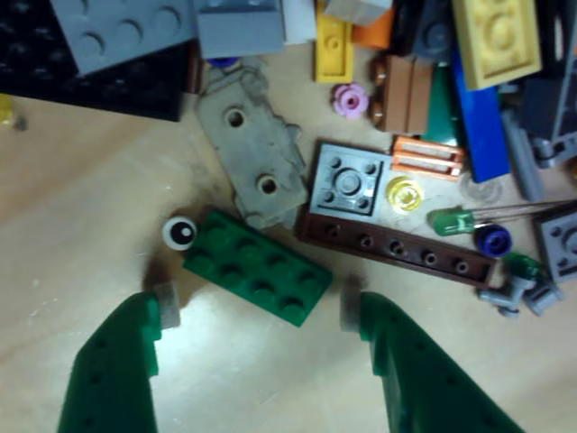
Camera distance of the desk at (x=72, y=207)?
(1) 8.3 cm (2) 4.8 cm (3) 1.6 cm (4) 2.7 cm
(1)
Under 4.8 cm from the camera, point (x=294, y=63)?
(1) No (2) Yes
(1)
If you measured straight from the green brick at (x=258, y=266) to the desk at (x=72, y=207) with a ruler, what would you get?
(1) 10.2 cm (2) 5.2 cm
(2)
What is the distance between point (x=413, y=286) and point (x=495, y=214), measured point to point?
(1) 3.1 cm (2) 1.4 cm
(1)
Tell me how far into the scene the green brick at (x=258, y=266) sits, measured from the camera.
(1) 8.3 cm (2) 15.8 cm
(1)
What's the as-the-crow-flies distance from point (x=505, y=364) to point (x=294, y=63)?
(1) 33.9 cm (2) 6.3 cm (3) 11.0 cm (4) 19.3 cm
(3)
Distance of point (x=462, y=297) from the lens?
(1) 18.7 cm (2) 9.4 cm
(2)
